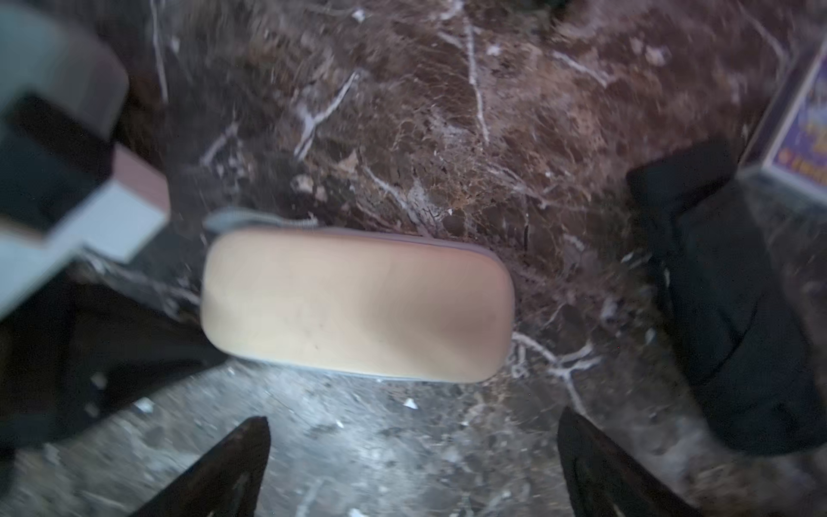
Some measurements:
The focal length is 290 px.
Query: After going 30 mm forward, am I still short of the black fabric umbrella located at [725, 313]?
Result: Yes
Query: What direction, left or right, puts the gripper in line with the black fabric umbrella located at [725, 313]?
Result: right
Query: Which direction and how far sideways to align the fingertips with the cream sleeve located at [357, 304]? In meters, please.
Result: left: 0.033
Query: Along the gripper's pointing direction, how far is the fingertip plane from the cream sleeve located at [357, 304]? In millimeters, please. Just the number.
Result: 68
